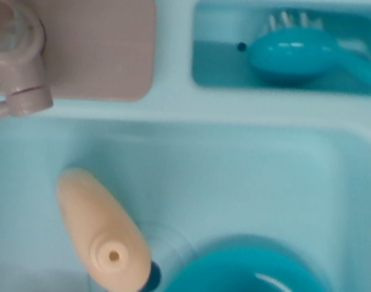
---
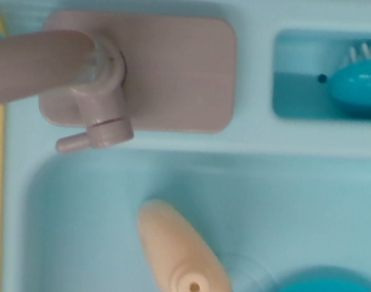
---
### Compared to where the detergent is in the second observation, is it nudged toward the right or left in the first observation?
left

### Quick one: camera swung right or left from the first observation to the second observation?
left

